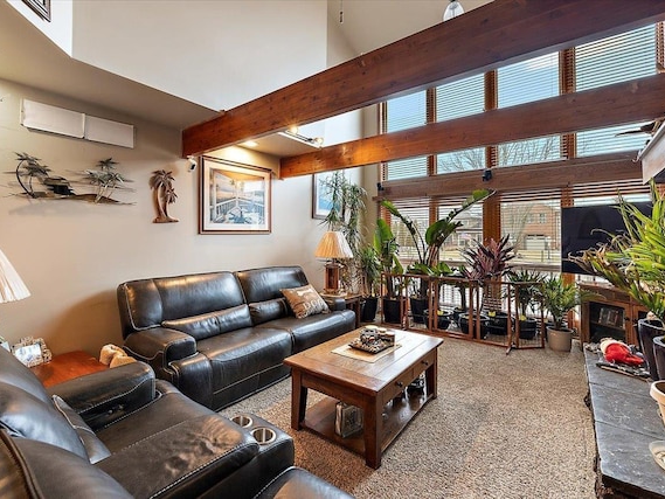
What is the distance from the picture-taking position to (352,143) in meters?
3.99

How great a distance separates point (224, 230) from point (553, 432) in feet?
11.8

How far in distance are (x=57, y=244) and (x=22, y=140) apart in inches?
32.2

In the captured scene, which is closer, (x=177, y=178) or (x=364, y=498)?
(x=364, y=498)

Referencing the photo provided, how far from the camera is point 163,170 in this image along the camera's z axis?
126 inches

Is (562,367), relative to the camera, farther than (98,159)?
Yes

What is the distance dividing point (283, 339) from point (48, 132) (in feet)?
8.47

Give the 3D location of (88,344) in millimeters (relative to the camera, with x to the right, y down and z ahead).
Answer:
(-2156, 834, 2667)

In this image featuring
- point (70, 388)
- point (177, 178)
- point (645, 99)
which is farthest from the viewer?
point (177, 178)

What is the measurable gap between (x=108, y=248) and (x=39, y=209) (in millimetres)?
578

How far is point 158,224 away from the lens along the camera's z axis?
3.17 m

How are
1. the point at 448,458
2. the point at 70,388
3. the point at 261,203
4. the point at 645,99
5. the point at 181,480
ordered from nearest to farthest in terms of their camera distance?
1. the point at 181,480
2. the point at 70,388
3. the point at 448,458
4. the point at 645,99
5. the point at 261,203

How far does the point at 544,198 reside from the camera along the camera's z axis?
15.7 feet

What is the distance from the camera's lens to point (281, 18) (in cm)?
349

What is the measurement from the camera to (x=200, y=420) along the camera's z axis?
123 cm

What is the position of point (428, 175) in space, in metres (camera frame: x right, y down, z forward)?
(1.68, -1.30, 5.69)

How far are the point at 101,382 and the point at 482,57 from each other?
2622 millimetres

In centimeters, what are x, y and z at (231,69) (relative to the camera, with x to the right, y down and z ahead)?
(-96, -171, 295)

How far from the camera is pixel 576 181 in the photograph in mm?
4477

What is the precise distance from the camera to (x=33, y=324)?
7.66ft

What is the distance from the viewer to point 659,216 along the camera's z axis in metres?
1.08

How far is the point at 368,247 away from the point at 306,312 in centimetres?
222

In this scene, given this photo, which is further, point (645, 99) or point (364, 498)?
point (645, 99)
